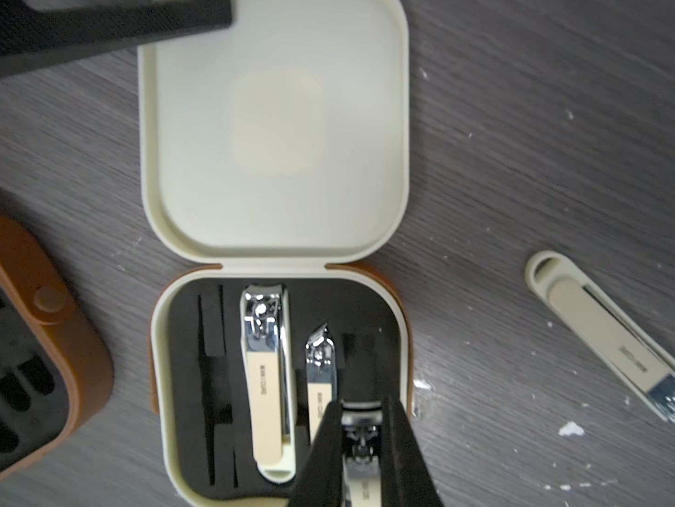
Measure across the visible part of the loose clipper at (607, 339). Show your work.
Actual size ≈ 1.9 cm
Edges: (595, 353), (630, 317)
Apparent size = √((630 - 595)² + (353 - 317)²) = 50 px
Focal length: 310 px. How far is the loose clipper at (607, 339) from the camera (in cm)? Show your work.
Depth = focal length · actual size / apparent size = 310 · 1.9 / 50 = 11.8 cm
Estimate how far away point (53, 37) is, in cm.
8.5
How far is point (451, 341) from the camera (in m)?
0.141
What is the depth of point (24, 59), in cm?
8.3
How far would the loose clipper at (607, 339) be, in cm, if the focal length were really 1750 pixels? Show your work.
Depth = focal length · actual size / apparent size = 1750 · 1.9 / 50 = 66.5 cm
